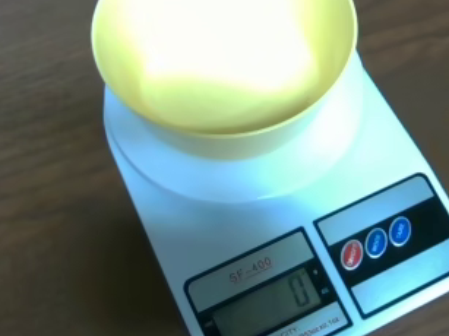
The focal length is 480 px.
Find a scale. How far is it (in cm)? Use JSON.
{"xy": [397, 140], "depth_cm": 26.2}
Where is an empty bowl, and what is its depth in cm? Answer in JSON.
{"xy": [225, 40], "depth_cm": 25.6}
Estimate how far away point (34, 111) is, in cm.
29.3
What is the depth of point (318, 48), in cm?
24.6
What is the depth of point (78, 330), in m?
0.25
